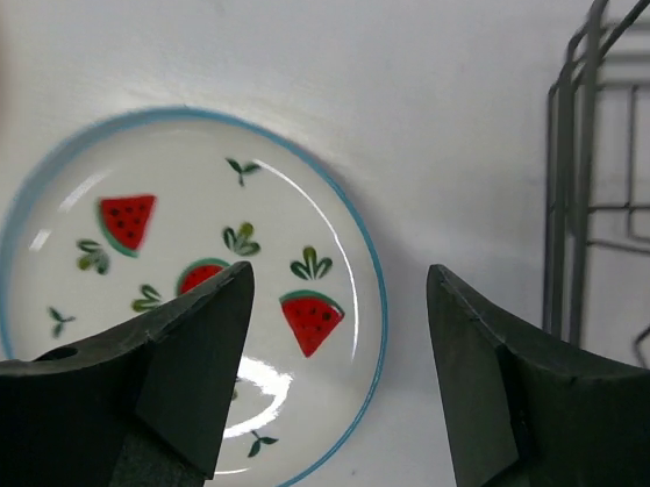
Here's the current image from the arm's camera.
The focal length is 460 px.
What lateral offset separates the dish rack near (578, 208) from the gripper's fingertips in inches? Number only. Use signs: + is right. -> +5.0
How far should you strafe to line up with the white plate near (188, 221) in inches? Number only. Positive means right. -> -3.3
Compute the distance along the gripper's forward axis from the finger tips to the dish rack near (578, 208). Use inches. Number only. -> 3.3
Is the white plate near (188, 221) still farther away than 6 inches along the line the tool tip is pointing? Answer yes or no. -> no
